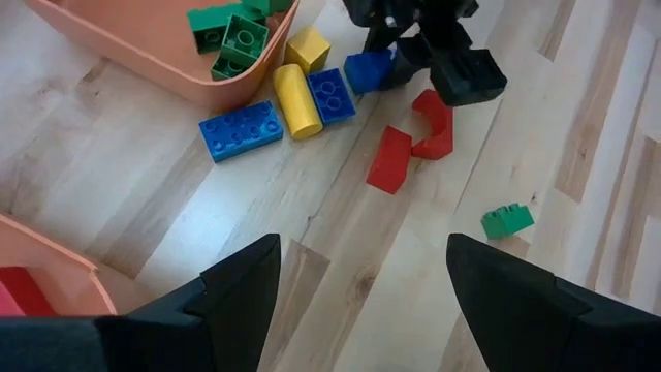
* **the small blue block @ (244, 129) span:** 6.4cm.
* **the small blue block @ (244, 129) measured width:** 3.6cm.
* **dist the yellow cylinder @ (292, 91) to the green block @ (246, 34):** 5.8cm.
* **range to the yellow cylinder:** 29.2cm.
